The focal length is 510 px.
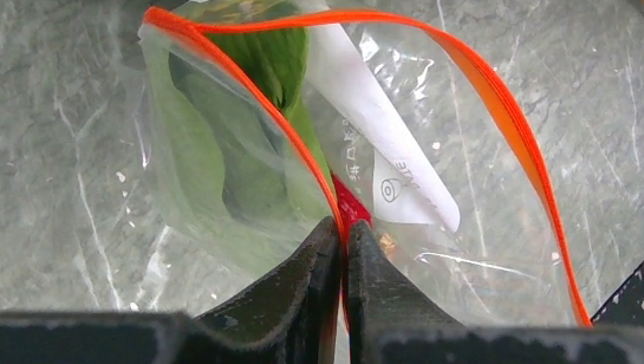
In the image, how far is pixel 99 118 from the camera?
332 mm

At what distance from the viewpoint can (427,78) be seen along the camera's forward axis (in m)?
0.420

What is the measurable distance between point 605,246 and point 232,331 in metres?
0.503

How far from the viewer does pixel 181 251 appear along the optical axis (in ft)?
1.130

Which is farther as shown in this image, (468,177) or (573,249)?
(573,249)

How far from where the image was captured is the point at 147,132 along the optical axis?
0.341 meters

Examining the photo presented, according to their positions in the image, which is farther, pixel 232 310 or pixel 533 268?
pixel 533 268

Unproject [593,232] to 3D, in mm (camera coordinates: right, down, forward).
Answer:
(264, 49, 475)

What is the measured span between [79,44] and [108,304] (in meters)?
0.164

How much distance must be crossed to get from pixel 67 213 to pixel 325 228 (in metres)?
0.246

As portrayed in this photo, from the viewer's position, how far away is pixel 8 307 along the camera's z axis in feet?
1.017

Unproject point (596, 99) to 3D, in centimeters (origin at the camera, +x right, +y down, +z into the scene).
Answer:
(27.7, -8.3, 49.0)

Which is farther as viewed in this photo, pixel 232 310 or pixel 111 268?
pixel 111 268

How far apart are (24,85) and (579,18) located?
483 mm

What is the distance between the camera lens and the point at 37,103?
0.321 meters

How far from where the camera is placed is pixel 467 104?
0.433 meters

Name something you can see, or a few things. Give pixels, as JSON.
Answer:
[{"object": "red-orange zipper", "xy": [509, 111]}]

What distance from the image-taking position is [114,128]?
13.19 inches
